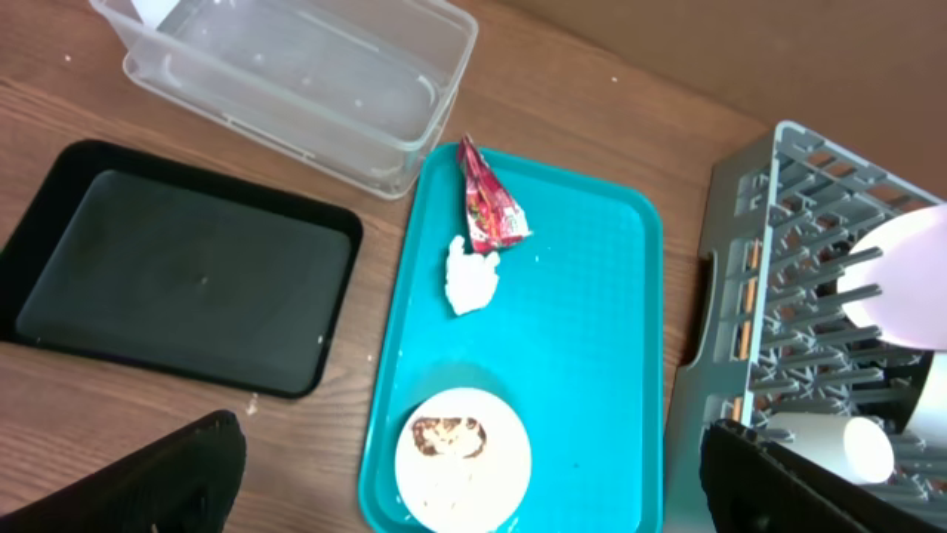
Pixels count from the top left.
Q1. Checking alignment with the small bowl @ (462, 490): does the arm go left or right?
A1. Left, I think.

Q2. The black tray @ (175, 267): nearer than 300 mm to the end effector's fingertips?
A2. no

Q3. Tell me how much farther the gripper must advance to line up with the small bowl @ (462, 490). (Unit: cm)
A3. About 23.0 cm along the axis.

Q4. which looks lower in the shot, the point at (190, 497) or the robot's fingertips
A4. In the shot, the point at (190, 497) appears lower than the robot's fingertips.

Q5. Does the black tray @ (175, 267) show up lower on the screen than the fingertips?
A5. No.

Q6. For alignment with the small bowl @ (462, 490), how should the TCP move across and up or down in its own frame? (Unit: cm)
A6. Go 1.1 cm left and 29.9 cm down.

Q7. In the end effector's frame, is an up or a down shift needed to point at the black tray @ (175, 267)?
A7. Go down.

